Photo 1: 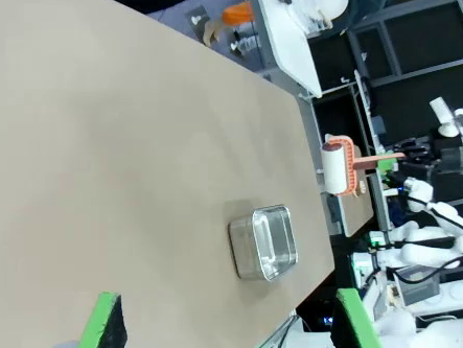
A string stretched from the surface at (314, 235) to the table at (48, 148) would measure 85.3 centimetres.
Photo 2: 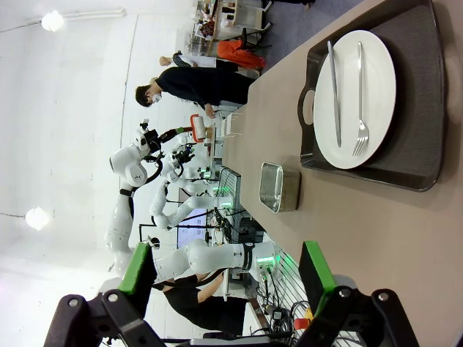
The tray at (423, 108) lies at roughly 28.9 centimetres from the camera.
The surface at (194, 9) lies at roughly 413.8 centimetres from the camera.
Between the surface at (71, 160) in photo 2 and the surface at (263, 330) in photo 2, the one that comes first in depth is the surface at (263, 330) in photo 2.
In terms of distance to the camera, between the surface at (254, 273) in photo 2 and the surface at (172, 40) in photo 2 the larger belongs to the surface at (172, 40) in photo 2.
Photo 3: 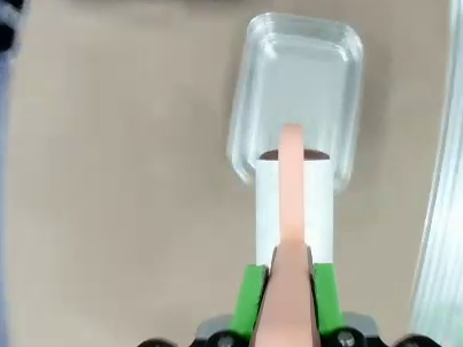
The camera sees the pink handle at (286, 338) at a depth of 10.6 centimetres.
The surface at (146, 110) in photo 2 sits 419.3 centimetres from the camera.
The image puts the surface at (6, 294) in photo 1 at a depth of 28.4 centimetres.
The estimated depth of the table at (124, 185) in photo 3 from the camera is 53.5 centimetres.
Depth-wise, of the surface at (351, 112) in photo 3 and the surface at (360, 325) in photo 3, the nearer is the surface at (360, 325) in photo 3.
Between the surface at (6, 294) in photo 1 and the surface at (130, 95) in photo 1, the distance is 31.6 centimetres.
